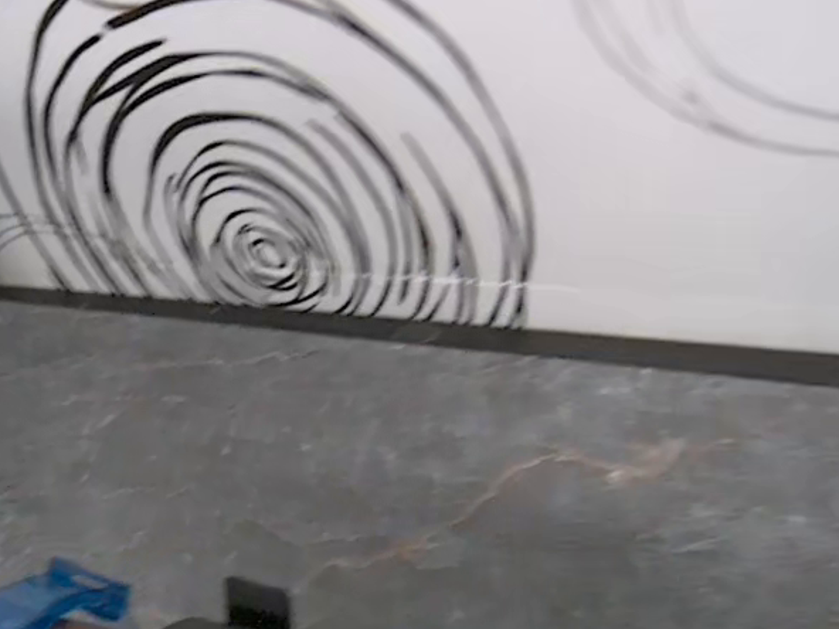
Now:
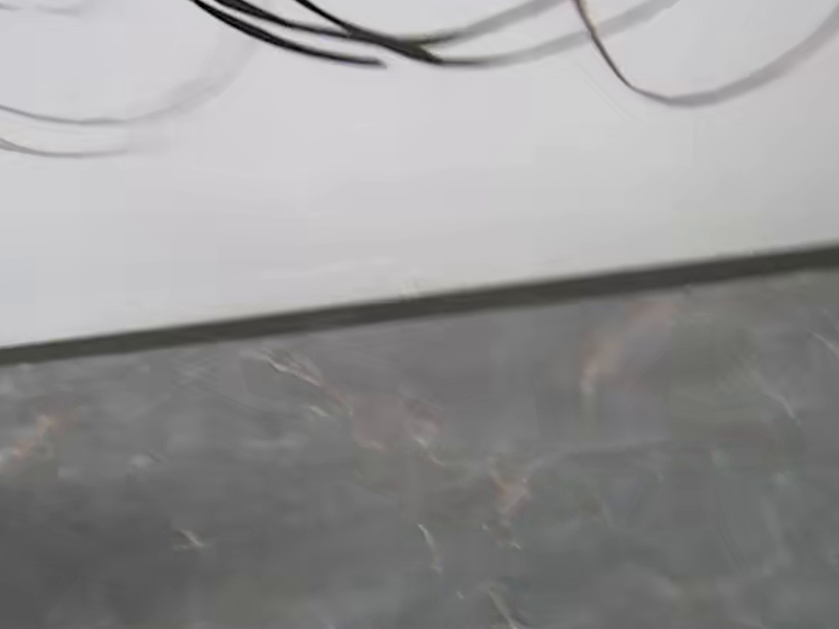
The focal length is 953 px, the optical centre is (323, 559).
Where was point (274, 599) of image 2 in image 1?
out of view
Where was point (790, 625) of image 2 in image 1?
out of view
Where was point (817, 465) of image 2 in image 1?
out of view
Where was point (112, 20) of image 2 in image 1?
out of view
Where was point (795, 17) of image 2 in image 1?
out of view
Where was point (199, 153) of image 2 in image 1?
out of view
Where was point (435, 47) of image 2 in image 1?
out of view
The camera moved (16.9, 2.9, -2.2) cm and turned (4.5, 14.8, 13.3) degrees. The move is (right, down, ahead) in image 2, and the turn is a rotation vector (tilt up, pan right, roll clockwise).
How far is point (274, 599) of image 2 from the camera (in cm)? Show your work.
Match in image 1: out of view, so can't triangulate
Estimated depth ≈ 38.8 cm
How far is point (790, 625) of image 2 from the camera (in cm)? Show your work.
Match in image 1: out of view, so can't triangulate
Estimated depth ≈ 34.4 cm
